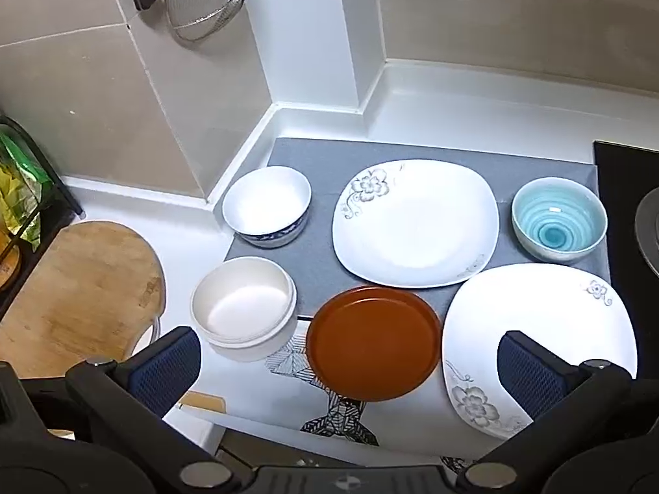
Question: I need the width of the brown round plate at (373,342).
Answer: 148 mm.

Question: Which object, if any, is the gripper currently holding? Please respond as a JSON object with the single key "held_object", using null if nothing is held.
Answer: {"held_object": null}

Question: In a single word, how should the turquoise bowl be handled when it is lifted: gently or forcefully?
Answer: Gently

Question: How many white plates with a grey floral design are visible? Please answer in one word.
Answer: Two

